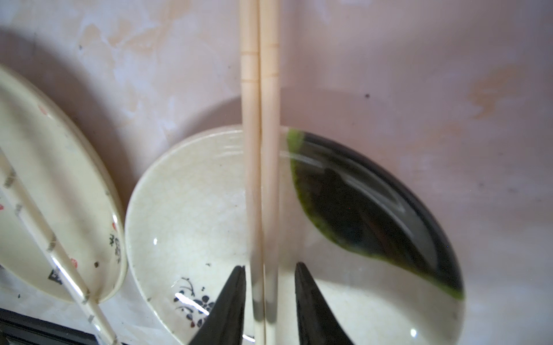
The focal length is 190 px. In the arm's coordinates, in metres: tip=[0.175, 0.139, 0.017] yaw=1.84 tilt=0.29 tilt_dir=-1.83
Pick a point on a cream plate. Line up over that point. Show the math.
Cream plate: pixel (58, 166)
Spot straight below the gripper: (270, 276)
Offset right in the image ≈ -0.132 m
Offset up in the image ≈ 0.041 m
Image right, in the arm's axes = (cos(yaw), sin(yaw)) = (cos(1.84), sin(1.84)) = (-0.266, 0.964)
Image up, in the arm's axes = (-sin(yaw), cos(yaw)) = (-0.964, -0.266)
Move = offset right × image right + offset up × image up = -0.132 × (-0.266, 0.964) + 0.041 × (-0.964, -0.266) = (-0.004, -0.138) m
Goal = tip + move = (0.175, 0.139) + (-0.004, -0.138) = (0.171, 0.001) m
Distance to move = √((-0.004)² + (-0.138)²) = 0.138 m
Lined up already (within 0.02 m)? 0.138 ≥ 0.02, so no
